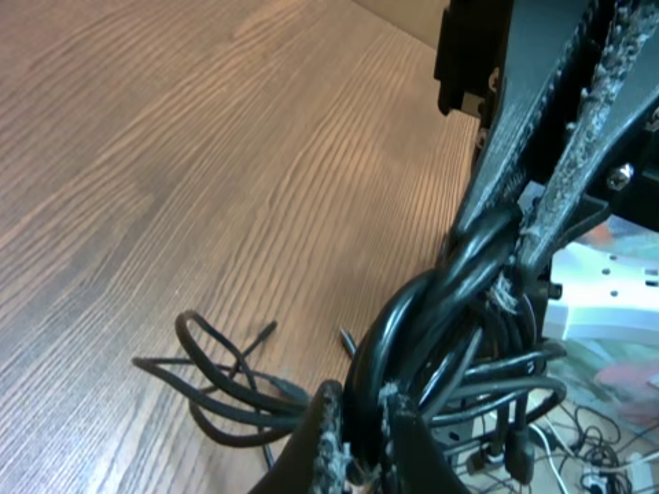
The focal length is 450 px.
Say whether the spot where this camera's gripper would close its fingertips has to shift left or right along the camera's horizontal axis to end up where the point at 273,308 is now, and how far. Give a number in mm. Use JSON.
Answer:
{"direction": "left", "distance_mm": 59}

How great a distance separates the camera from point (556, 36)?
0.103 meters

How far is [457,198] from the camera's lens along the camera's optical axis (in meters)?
0.592

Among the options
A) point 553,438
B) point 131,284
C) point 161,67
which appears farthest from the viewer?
point 553,438

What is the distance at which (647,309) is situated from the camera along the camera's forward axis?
10.91 inches

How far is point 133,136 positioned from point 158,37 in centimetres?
17.2

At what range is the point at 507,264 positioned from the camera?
0.090 metres

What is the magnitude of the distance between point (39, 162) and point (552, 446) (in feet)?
5.193

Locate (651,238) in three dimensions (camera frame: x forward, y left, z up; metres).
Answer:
(0.900, -0.699, 0.019)

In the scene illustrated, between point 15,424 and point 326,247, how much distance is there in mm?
291

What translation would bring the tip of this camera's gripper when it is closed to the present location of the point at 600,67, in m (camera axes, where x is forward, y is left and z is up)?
(0.001, -0.054, 0.075)

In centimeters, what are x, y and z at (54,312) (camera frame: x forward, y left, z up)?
(37.3, 21.6, -5.2)

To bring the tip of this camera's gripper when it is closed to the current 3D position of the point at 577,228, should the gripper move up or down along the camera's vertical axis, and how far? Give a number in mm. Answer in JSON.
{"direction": "up", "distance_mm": 39}

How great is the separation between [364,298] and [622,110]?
38.3 cm

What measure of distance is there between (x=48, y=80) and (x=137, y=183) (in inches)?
6.13

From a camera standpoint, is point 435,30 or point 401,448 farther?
point 435,30

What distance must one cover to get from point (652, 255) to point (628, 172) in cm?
102.4

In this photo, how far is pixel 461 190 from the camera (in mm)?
603

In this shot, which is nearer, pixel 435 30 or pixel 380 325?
pixel 380 325

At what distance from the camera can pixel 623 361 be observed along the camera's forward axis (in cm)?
127.7

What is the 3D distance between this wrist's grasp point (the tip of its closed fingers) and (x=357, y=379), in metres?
0.011

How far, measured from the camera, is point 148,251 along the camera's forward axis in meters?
0.422

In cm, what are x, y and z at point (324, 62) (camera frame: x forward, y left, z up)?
(65.7, 0.6, 27.0)

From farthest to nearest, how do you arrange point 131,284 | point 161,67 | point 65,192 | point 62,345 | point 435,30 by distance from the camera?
point 435,30 → point 161,67 → point 65,192 → point 131,284 → point 62,345

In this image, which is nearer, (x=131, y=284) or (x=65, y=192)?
(x=131, y=284)

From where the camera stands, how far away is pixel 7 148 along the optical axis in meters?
0.435

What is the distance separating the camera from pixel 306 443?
0.068 meters
